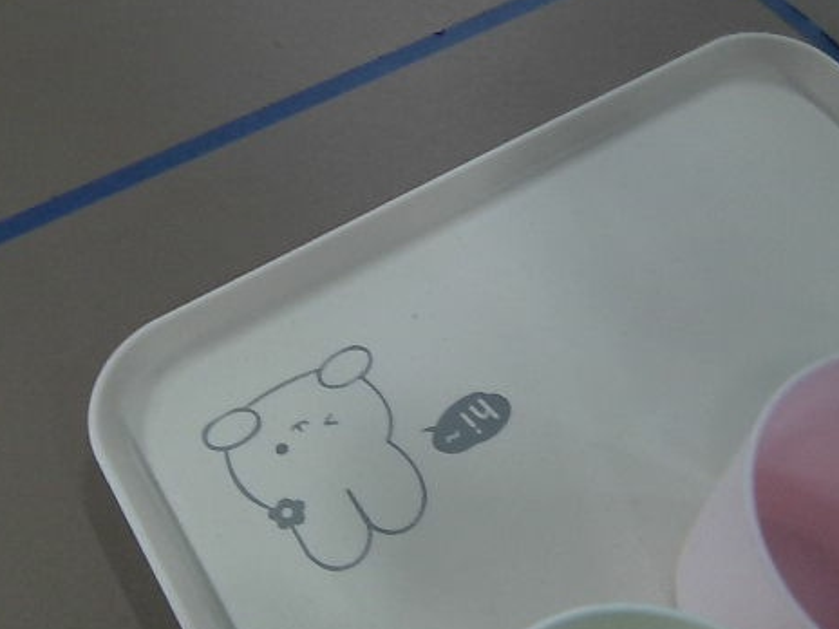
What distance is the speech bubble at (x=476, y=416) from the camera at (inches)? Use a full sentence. The speech bubble at (x=476, y=416) is at a depth of 10.5 inches.
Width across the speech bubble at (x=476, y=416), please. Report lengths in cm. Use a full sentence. The width of the speech bubble at (x=476, y=416) is 1.5 centimetres.
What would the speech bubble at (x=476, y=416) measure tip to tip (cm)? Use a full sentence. End to end, the speech bubble at (x=476, y=416) spans about 2.8 centimetres.
